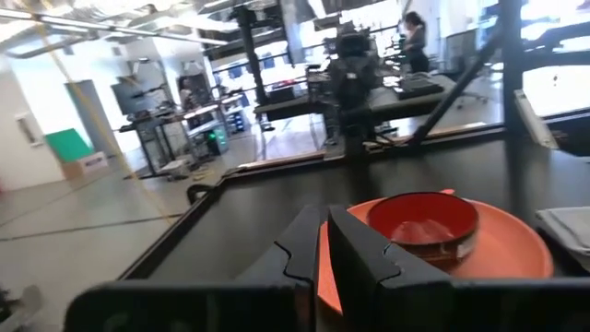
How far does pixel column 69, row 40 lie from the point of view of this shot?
455 cm

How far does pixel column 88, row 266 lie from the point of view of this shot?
249 cm

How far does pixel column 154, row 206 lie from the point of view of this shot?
357 cm

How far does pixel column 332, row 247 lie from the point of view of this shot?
9 cm

